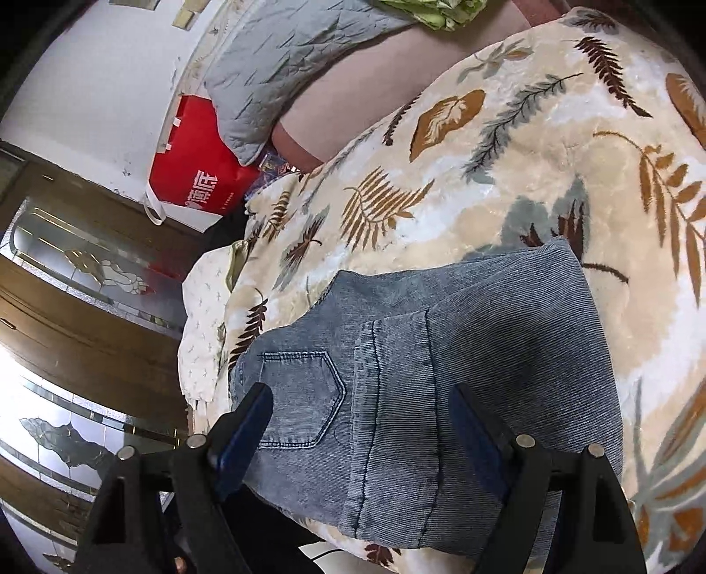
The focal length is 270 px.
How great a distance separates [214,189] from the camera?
0.659 metres

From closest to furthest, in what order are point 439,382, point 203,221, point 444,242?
point 439,382 → point 444,242 → point 203,221

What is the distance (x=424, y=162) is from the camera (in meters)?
0.286

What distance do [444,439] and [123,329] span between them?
130.3 cm

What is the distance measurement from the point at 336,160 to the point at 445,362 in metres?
0.498

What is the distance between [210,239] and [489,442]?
2.976ft

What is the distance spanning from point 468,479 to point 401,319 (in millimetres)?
123

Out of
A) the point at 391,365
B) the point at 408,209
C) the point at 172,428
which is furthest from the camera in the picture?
the point at 172,428

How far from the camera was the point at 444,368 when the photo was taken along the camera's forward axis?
165 mm

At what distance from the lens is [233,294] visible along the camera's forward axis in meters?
0.494

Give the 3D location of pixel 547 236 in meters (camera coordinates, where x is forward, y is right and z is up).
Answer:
(0.156, 0.137, 0.054)

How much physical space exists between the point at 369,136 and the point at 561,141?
387mm

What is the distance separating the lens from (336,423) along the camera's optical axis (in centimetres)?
22.1

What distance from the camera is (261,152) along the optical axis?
62.1 centimetres

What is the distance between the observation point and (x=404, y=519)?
0.449ft

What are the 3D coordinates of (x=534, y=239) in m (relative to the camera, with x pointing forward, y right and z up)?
(0.163, 0.128, 0.052)

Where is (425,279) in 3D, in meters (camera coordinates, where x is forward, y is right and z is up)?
(0.212, 0.054, 0.025)

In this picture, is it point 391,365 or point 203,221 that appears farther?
point 203,221

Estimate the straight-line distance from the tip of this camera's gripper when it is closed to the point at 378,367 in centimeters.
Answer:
7.5

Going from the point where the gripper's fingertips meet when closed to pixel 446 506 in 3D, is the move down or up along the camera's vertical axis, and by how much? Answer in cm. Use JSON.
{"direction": "down", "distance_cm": 7.9}

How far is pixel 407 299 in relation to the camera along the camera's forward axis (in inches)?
8.58

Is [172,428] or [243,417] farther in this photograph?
[172,428]

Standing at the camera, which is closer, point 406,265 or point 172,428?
point 406,265

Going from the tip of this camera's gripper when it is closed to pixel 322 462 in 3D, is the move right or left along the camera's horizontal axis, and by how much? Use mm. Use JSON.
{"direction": "left", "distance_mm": 32}

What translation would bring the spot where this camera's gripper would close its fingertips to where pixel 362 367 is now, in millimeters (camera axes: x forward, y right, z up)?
(91, 3, -10)

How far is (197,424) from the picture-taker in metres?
0.581

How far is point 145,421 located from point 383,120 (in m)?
1.355
